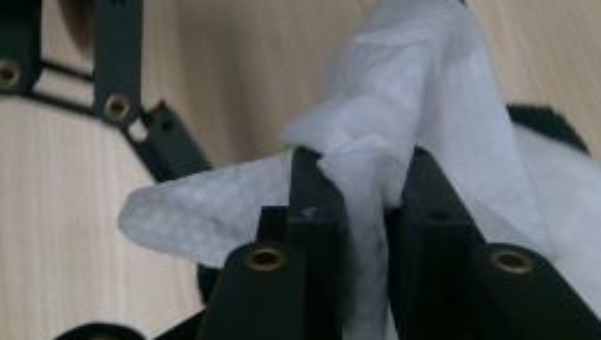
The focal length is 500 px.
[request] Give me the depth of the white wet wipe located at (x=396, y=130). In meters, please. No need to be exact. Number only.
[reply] 0.09
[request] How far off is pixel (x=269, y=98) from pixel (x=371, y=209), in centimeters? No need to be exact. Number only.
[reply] 16
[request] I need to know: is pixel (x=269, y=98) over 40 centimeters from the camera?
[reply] no
